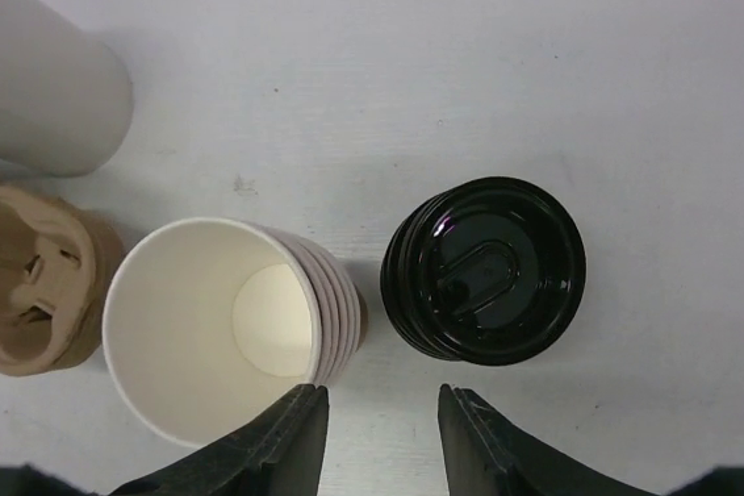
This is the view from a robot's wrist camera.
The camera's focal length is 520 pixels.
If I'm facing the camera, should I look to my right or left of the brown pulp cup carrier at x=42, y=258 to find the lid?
Left
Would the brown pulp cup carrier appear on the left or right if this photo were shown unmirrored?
Left
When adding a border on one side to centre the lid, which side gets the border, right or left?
Right
